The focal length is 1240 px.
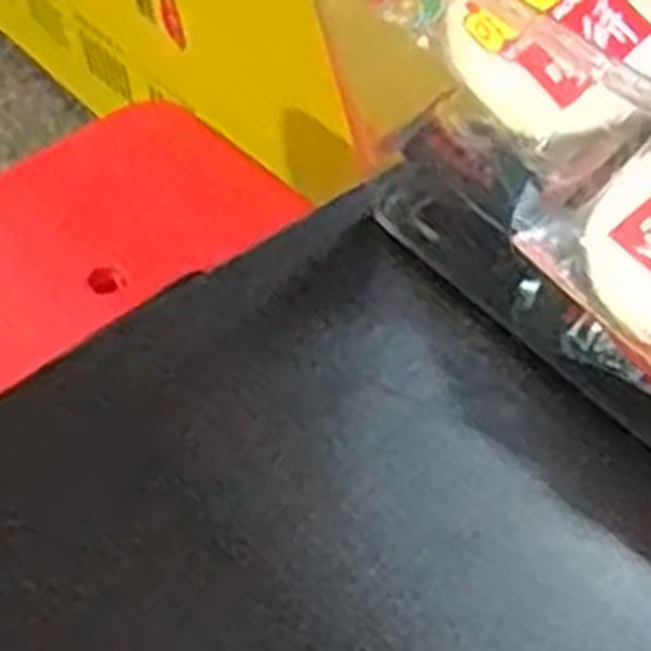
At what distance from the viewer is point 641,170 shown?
381 mm

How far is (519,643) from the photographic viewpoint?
0.344 m

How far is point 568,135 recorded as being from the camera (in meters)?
0.409

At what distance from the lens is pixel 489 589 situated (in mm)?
356

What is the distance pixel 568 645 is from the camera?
1.123ft

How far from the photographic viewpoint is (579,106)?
40.9 centimetres

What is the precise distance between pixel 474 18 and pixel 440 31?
0.040ft

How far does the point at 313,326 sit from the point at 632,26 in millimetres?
147

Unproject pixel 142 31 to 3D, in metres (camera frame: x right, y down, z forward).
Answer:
(-0.176, -0.283, 1.226)

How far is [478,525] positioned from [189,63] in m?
0.905

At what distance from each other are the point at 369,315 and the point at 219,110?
2.835ft

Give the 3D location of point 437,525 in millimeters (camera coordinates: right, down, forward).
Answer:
(34, 61, 372)

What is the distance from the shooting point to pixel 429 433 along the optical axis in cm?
39.8

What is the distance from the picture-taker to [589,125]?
1.343 ft

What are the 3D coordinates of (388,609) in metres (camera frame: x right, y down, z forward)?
(0.018, 0.082, 0.354)

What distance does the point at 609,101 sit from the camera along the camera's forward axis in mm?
410
